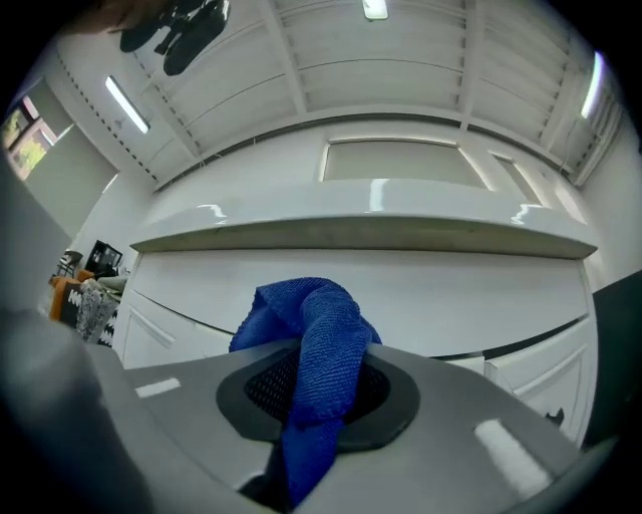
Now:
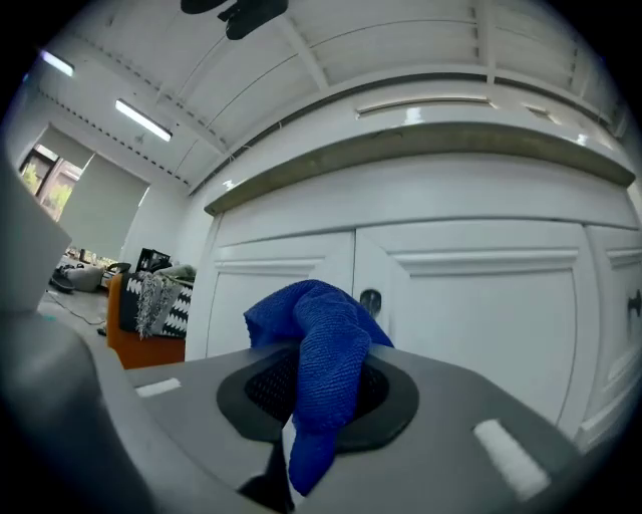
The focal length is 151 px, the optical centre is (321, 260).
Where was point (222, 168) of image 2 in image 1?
[191, 171]
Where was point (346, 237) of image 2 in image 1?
[189, 331]
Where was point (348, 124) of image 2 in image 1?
[211, 208]
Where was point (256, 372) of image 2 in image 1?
on the gripper
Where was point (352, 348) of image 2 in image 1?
on the gripper
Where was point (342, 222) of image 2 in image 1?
[189, 315]
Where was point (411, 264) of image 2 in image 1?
hidden
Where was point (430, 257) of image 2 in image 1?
hidden
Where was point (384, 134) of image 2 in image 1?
[225, 232]
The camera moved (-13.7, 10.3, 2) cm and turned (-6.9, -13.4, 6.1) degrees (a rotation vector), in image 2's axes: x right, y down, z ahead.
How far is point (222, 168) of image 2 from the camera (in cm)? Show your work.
Same point in image 1: (191, 171)
Lens distortion: too large to triangulate
Depth by eye ~ 229.9 cm
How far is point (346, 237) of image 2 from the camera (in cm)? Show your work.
Same point in image 1: (189, 331)
Lens distortion: too large to triangulate
Depth by eye ~ 15.6 cm
